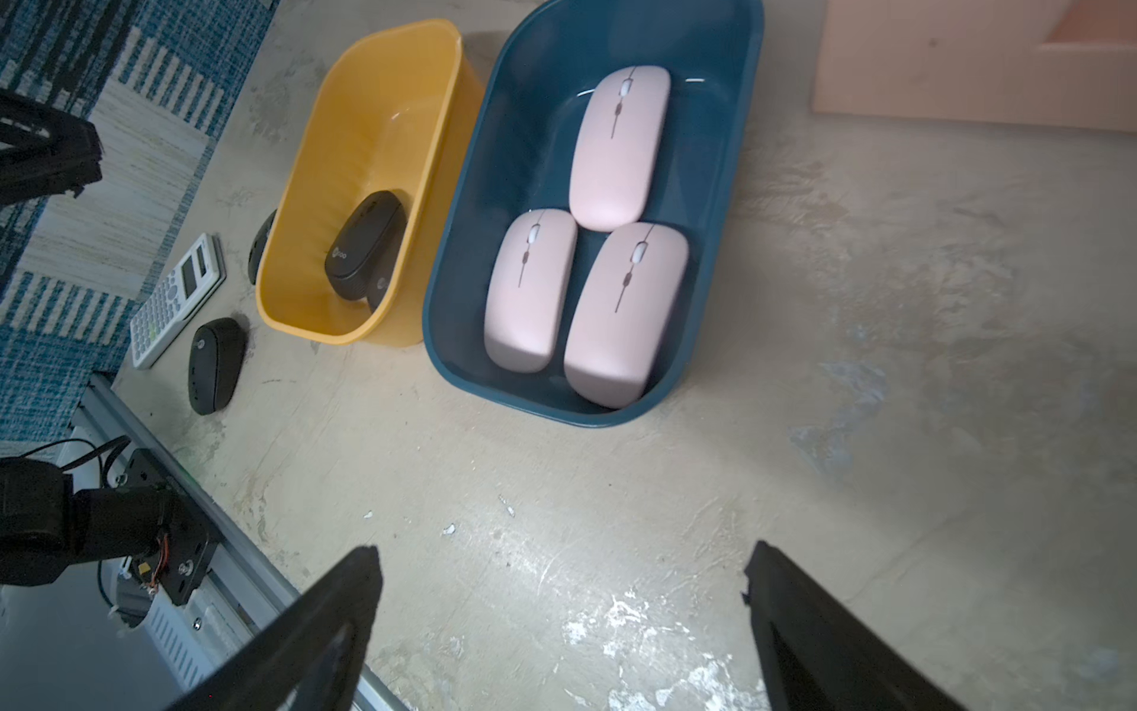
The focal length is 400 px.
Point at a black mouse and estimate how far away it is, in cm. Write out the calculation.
Location: (219, 339)
Edge pixels: (189, 361), (239, 370)
Span in pixels = √((239 - 189)² + (370 - 361)²) = 51 px
Physical span ≈ 5.0 cm
Depth = focal length × physical span / span in pixels = 400 × 5.0 / 51 = 39.2 cm
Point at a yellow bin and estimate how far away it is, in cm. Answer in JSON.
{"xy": [397, 107], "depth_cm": 39.5}
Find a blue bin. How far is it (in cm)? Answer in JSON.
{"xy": [578, 38], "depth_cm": 27.4}
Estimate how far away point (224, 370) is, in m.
0.414
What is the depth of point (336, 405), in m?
0.360
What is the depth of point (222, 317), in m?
0.467
